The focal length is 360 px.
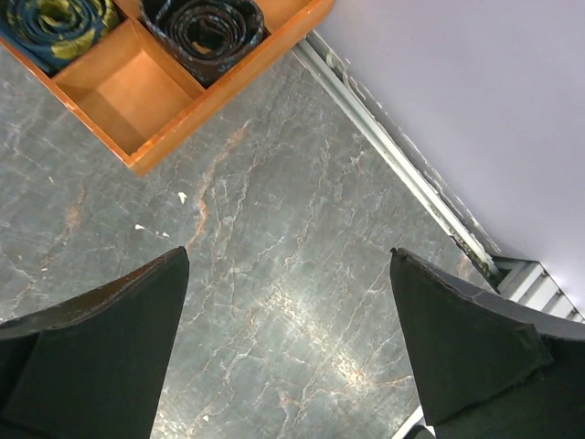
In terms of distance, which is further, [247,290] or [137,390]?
[247,290]

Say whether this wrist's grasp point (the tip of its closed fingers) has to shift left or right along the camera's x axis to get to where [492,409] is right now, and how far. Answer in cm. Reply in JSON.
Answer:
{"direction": "right", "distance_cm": 4.5}

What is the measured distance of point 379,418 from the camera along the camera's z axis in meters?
0.359

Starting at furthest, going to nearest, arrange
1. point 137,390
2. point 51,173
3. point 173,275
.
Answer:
point 51,173
point 173,275
point 137,390

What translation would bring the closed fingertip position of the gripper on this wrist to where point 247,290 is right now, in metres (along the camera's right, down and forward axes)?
(-0.041, 0.050, 0.192)

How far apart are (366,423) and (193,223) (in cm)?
26.3

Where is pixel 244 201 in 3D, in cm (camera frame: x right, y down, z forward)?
(-4.7, -1.8, 34.7)

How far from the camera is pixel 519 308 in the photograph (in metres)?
0.087

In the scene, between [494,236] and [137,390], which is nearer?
[137,390]

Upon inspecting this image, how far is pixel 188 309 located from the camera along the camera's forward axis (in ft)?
1.080

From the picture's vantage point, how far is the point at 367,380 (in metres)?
0.360

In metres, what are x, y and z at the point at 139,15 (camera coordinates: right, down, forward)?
(-0.127, -0.171, 0.294)

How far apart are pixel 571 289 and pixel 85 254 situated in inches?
20.23

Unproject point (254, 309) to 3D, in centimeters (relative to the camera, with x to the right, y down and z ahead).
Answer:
(-3.6, 8.5, 34.2)

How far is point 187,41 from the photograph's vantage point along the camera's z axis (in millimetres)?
314

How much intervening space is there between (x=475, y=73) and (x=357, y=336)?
0.870 ft

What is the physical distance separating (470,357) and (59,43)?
13.22 inches

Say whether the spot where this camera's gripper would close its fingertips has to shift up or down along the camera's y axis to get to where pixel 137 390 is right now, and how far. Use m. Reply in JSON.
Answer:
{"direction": "down", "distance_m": 0.032}

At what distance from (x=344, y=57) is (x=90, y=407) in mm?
423

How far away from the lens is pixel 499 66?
28.1 cm

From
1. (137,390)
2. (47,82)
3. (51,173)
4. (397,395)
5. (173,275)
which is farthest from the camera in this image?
(397,395)

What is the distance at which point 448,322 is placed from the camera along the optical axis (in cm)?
9.6

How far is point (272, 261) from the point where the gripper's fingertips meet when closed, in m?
0.201

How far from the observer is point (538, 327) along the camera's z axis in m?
0.072

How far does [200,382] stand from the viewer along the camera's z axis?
326 millimetres

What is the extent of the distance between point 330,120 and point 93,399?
33.8 cm

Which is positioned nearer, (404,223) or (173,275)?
(173,275)
